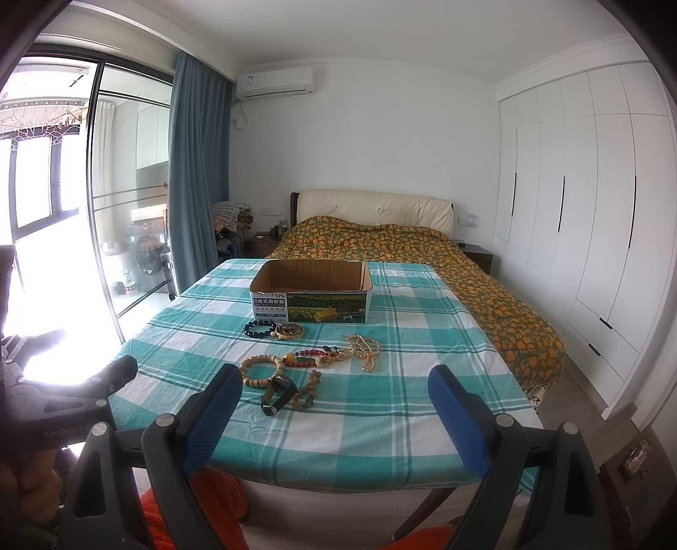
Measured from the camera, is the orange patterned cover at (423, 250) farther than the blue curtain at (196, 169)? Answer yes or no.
Yes.
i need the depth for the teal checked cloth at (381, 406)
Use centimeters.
38.4 cm.
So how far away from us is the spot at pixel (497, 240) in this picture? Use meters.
2.591 m.
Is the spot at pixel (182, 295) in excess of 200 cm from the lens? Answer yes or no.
No.
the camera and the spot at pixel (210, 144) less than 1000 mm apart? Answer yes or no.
No.
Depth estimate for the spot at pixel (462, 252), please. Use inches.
89.9 in.
